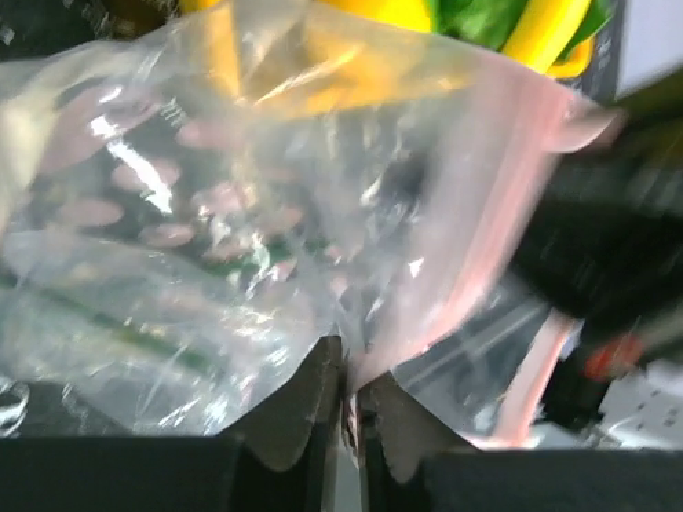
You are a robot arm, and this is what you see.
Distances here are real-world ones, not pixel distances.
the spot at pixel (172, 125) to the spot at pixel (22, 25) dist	3.1 inches
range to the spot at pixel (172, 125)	10.8 inches
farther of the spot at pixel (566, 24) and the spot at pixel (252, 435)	the spot at pixel (566, 24)
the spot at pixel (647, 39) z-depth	26.6 inches
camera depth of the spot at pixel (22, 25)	10.2 inches
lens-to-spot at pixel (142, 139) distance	10.8 inches
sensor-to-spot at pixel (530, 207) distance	6.6 inches
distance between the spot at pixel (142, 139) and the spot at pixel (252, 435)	9.1 inches
